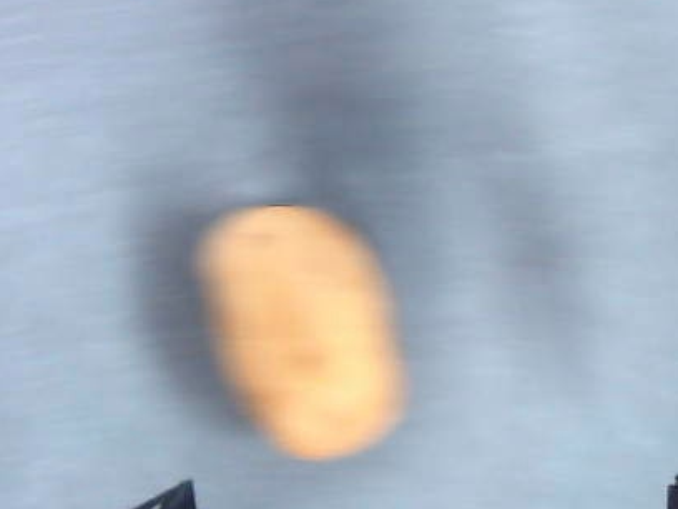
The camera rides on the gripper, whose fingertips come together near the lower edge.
| the brown potato depth from viewpoint (cm) | 25.8 |
| alignment offset from the gripper's centerline to the brown potato (cm; positive means right and up) | (-4.8, 0.3) |
